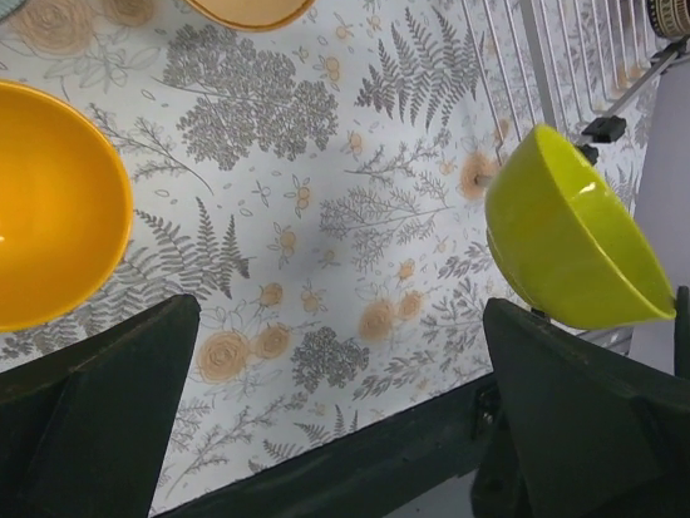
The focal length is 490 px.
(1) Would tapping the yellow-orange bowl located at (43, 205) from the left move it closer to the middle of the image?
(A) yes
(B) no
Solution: A
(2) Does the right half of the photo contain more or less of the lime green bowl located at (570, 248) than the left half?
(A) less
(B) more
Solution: B
